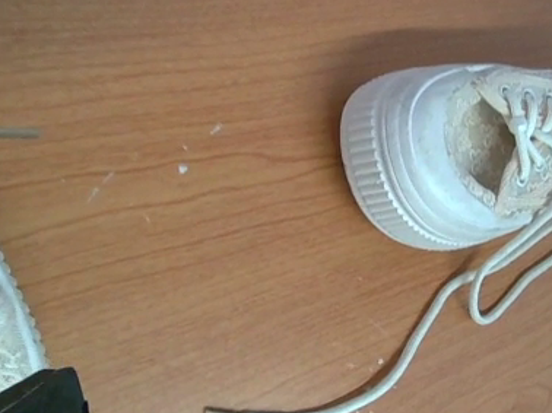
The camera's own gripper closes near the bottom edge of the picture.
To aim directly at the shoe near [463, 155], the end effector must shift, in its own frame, down.
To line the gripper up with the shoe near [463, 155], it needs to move 2.4 inches right.
